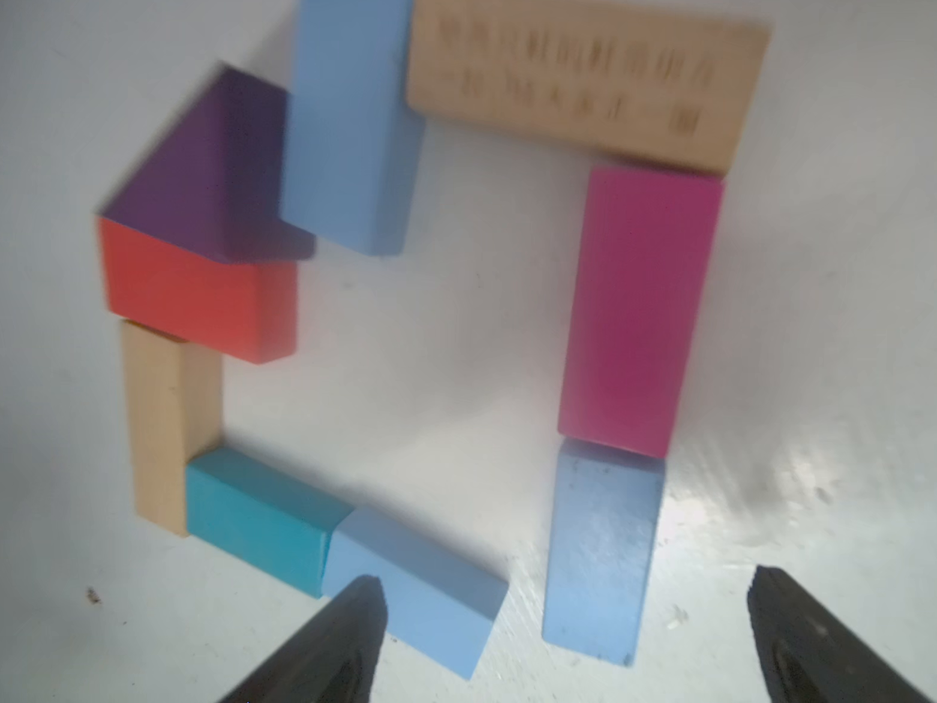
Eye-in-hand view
How far off is the building blocks at (x=641, y=307) from the hand's fingertips? (Unit: m) Answer: 0.063
